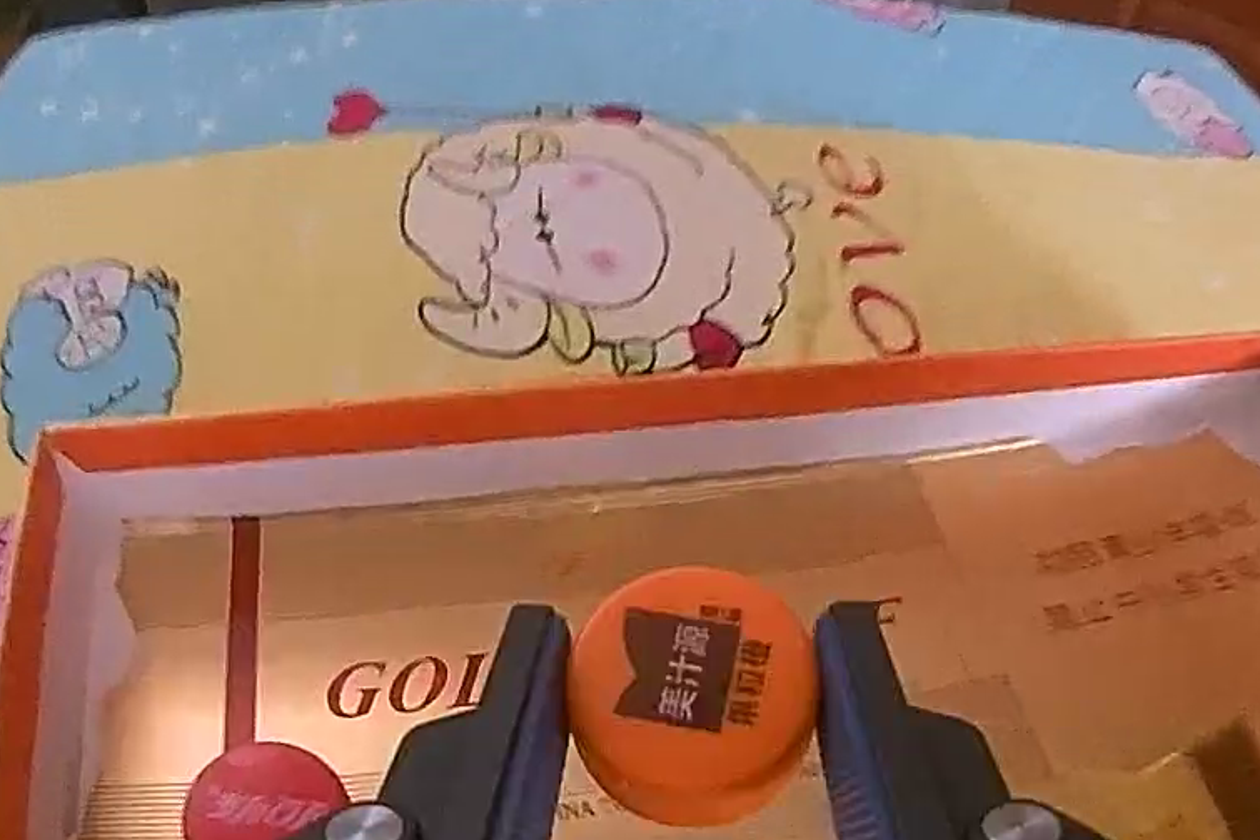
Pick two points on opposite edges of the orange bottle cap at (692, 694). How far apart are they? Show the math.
Physical size ≈ 3.1 cm
Opposite edges: (692, 566), (692, 824)
Apparent size = 824 - 566 = 258 px
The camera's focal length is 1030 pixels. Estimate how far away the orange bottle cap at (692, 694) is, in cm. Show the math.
Distance from the camera = focal length * physical size / apparent size = 1030 * 3.1 / 258 = 12.4 cm
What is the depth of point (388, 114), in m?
0.308
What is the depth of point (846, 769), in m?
0.095
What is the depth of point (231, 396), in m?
0.225
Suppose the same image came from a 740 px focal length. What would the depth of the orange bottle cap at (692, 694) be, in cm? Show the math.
Distance from the camera = focal length * physical size / apparent size = 740 * 3.1 / 258 = 8.9 cm
